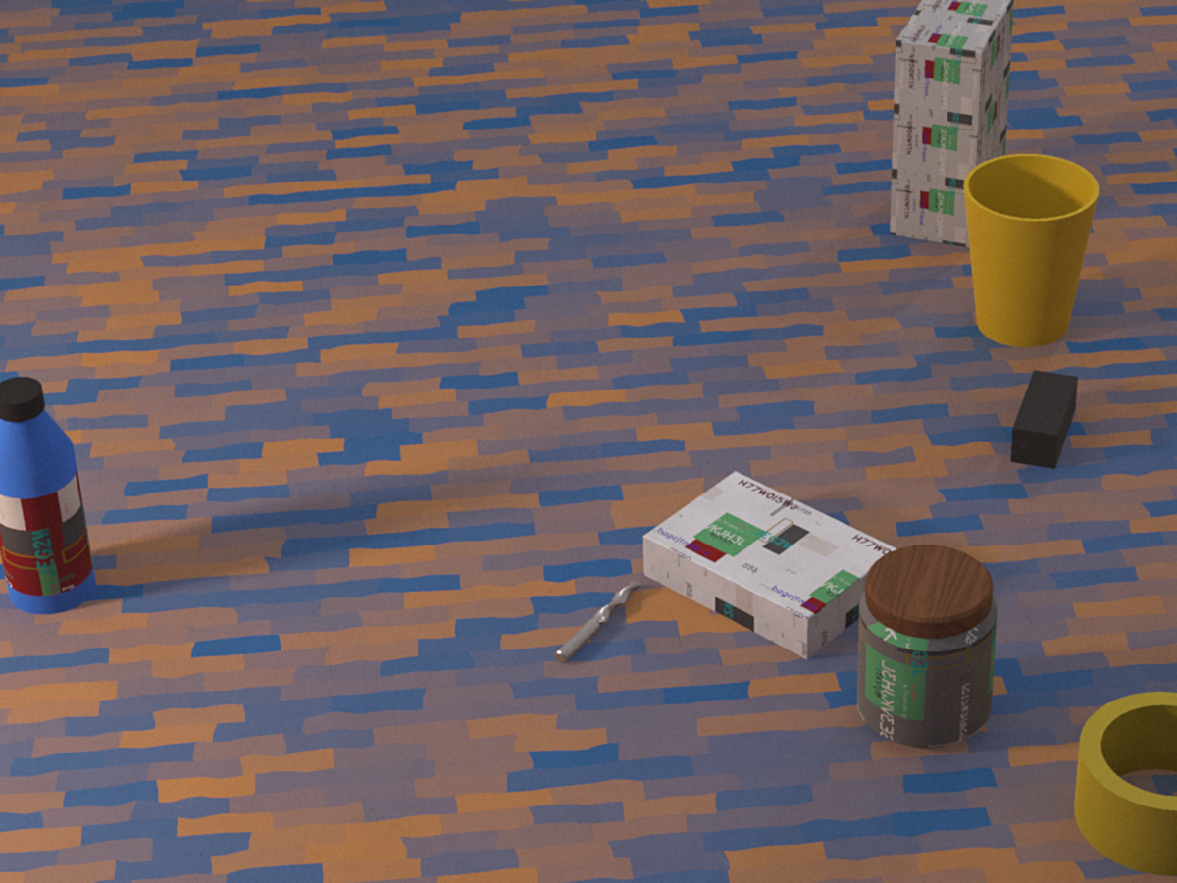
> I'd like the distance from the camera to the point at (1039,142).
2.24 m
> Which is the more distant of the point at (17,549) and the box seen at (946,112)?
the box seen at (946,112)
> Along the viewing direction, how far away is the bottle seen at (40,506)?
1.75 m
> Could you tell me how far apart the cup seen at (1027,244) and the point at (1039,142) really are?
0.32 m
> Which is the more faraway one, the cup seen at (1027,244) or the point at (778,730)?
the cup seen at (1027,244)
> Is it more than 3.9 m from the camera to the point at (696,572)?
nope
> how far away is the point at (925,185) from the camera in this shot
2.10 m
